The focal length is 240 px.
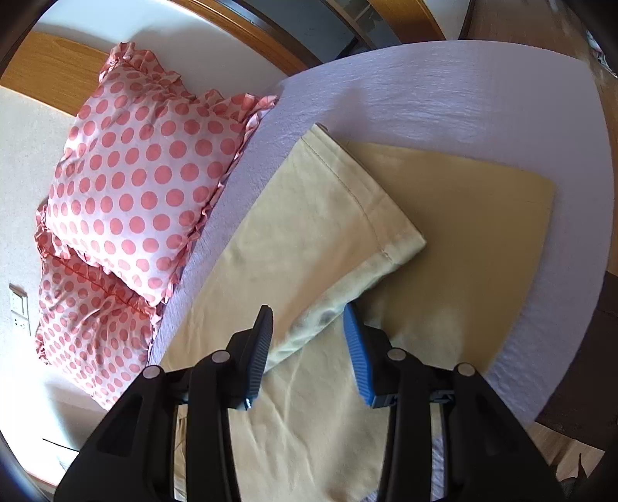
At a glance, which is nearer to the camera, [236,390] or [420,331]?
[236,390]

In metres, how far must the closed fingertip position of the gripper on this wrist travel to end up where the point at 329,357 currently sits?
0.029

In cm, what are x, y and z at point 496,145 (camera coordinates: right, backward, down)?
(11.0, -9.7, -6.2)

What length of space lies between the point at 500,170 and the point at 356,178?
0.096 metres

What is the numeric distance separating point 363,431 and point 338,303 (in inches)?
2.95

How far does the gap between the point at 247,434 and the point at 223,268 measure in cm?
17.5

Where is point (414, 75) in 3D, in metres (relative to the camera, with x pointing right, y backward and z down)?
(0.094, -0.156, -0.157)

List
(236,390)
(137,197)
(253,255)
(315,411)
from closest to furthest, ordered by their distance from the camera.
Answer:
(236,390) → (315,411) → (253,255) → (137,197)

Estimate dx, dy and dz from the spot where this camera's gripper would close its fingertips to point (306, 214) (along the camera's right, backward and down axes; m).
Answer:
(-0.003, -0.056, -0.065)

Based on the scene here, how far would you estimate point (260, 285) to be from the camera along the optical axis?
7.78 inches

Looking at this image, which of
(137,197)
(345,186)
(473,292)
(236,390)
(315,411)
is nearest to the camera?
(236,390)

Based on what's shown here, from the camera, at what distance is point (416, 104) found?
0.147 m

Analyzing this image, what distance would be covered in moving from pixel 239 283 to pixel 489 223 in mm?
206

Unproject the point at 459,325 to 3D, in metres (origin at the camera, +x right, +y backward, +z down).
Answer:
(0.069, -0.091, 0.034)

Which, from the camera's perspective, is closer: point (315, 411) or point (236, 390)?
point (236, 390)

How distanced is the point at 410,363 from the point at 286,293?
11.4cm

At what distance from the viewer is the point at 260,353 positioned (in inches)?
3.61

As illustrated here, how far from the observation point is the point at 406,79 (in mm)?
161

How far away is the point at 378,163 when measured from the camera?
0.156 meters

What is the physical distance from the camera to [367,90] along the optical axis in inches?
7.54

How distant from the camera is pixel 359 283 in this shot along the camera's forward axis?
0.116 metres

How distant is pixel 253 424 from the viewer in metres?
0.148

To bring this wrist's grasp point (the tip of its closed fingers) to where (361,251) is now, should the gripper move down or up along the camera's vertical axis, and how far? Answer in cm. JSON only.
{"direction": "up", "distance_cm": 3.6}

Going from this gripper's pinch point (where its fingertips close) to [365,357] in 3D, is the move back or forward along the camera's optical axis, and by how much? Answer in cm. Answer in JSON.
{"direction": "back", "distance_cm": 5.0}

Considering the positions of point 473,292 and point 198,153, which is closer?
point 473,292

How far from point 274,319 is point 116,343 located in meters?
0.512

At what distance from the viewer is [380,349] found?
83mm
